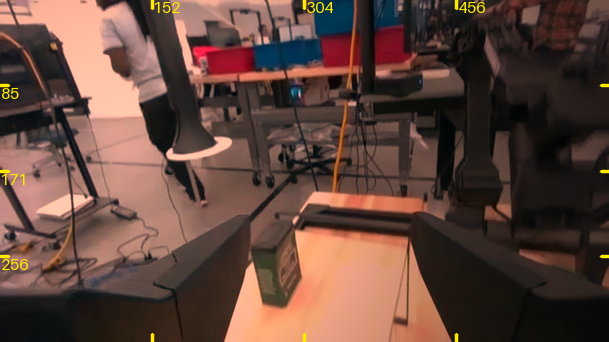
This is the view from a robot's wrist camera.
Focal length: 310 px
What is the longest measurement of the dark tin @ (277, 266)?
Approximately 9.3 cm
